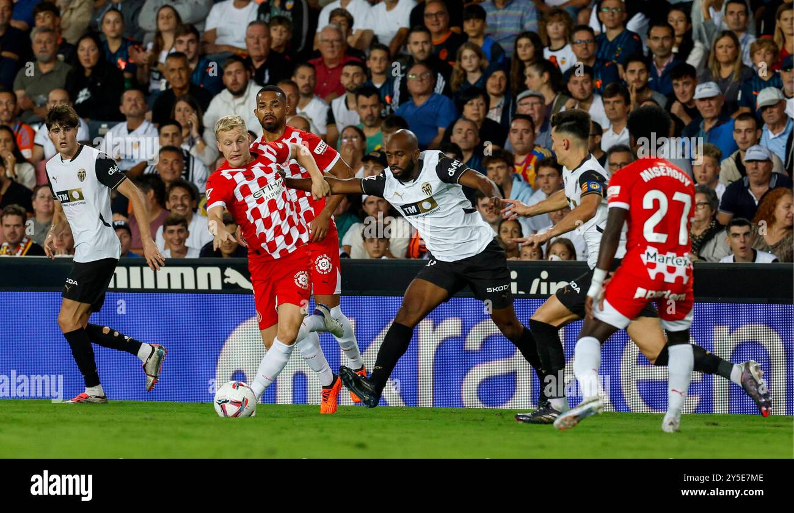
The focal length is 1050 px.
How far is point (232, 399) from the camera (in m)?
7.016
